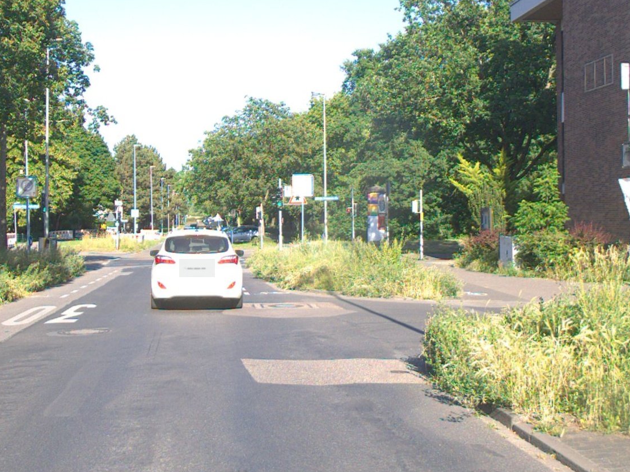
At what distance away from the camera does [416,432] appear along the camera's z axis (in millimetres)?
6871

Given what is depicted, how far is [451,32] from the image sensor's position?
44534 millimetres

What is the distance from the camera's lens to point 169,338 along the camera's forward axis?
12161 millimetres

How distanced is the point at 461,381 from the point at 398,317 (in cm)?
787

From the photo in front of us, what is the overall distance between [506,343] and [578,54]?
26.8 meters

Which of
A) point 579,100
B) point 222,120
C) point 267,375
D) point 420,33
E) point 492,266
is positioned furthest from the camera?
point 222,120

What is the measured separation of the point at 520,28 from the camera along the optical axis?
43.9 m

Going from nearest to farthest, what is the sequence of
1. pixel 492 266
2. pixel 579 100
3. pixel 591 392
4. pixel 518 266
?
pixel 591 392, pixel 518 266, pixel 492 266, pixel 579 100

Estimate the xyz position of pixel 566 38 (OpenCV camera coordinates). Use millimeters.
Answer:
(10396, -7853, 39006)

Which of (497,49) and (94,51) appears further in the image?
(497,49)

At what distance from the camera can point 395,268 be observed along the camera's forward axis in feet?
69.8

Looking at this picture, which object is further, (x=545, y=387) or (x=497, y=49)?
(x=497, y=49)

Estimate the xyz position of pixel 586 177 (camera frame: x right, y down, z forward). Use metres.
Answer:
(9.30, -1.94, 32.52)

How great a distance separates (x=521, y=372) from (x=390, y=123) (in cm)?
3956

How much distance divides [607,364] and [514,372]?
82cm

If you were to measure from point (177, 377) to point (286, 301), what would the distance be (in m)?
10.2

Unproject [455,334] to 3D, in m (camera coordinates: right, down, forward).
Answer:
(1.36, 0.91, 9.10)

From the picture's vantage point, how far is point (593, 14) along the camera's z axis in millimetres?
31661

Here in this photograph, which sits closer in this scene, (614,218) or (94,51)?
(614,218)

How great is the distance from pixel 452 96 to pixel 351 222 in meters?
36.3

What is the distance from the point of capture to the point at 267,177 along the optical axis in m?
75.9

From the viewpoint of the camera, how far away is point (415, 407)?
777 cm

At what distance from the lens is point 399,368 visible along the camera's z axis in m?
9.91
